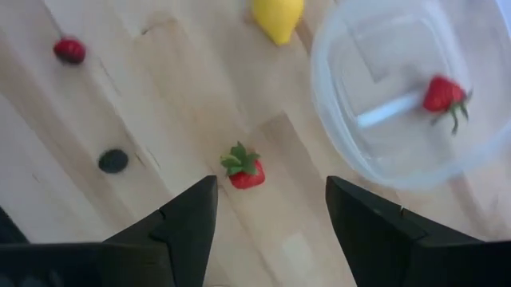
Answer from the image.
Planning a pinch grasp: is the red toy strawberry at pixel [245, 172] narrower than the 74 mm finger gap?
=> Yes
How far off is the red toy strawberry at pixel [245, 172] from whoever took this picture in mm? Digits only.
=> 222
